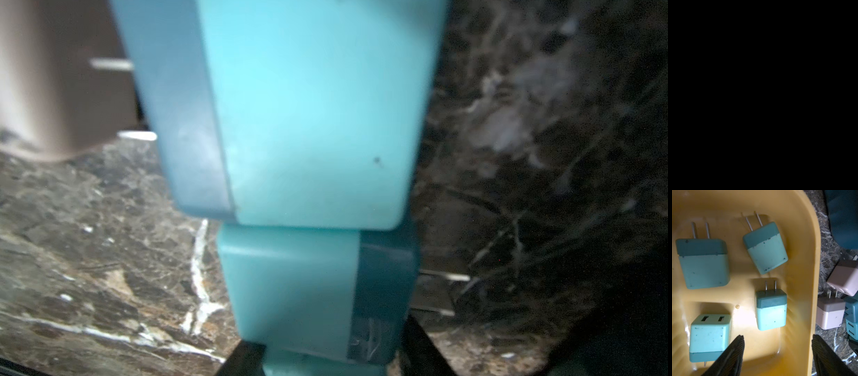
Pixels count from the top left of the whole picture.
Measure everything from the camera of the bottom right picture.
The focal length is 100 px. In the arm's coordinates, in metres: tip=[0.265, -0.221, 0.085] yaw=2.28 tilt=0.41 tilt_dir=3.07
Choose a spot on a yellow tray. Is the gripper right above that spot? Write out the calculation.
Yellow tray: at (800, 238)
Where the gripper would land: (767, 316)
Error right in the image ≈ 0.034 m
Error up in the image ≈ 0.088 m
Image right, in the arm's axes = (cos(yaw), sin(yaw)) = (cos(2.28), sin(2.28)) = (-0.651, 0.759)
Image up, in the arm's axes = (-sin(yaw), cos(yaw)) = (-0.759, -0.651)
Move = error right * image right + error up * image up = 0.034 * (-0.651, 0.759) + 0.088 * (-0.759, -0.651) = (-0.089, -0.031) m
New position = tip + move = (0.265, -0.221) + (-0.089, -0.031) = (0.176, -0.252) m
Length of the move = sqrt((-0.089)^2 + (-0.031)^2) = 0.094 m
Lined up (within 0.02 m)? 0.094 >= 0.02, so no
